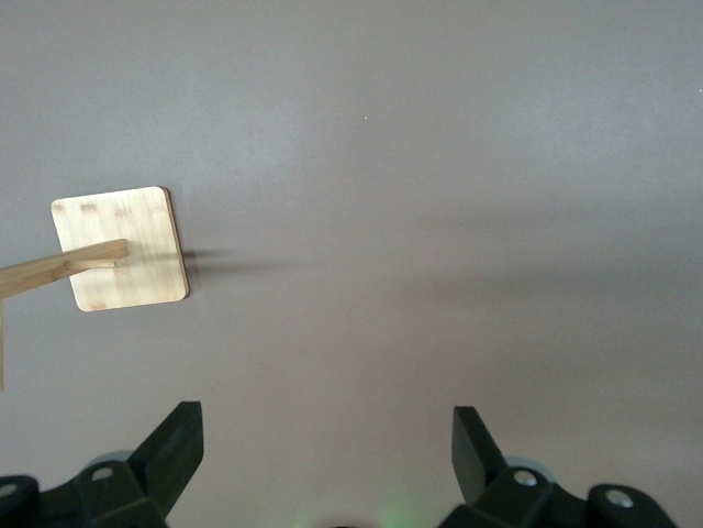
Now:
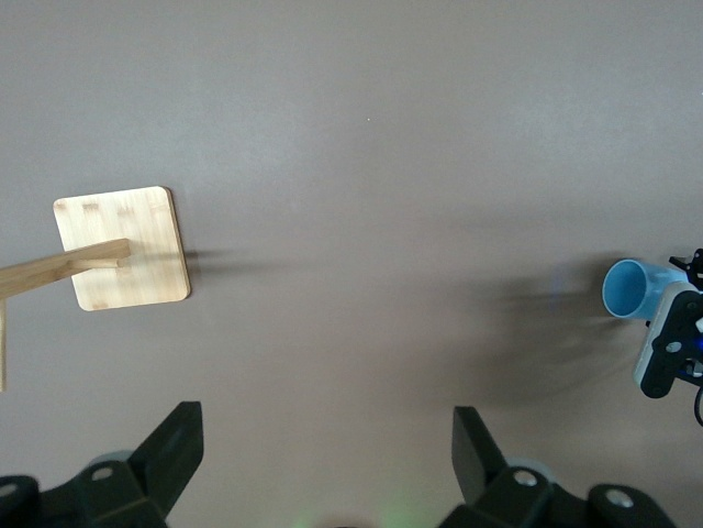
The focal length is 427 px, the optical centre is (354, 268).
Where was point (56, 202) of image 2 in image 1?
[54, 203]
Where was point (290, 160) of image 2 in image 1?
[287, 159]
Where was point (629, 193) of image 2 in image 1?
[628, 190]
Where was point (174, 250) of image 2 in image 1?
[172, 250]
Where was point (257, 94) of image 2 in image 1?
[254, 93]
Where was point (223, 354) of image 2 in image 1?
[222, 354]
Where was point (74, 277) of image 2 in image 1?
[72, 278]
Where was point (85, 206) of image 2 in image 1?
[82, 206]
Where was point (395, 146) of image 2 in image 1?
[393, 145]
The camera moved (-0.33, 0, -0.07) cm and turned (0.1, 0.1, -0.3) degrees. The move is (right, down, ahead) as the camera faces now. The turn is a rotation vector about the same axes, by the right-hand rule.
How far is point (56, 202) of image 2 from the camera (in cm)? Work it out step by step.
Match in image 1: (54, 203)
Lens distortion: small
Without the rotation = (54, 203) rotated by (-0.1, -0.1, 0.3) degrees = (53, 202)
Disparity in x = 53 - 56 = -3 px, too small to triangulate
Depth ~ 57.8 cm
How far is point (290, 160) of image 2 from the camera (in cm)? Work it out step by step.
Match in image 1: (287, 159)
Lens distortion: small
Without the rotation = (287, 159) rotated by (-0.1, -0.1, 0.3) degrees = (287, 159)
Disparity in x = 287 - 290 = -3 px, too small to triangulate
Depth ~ 57.2 cm
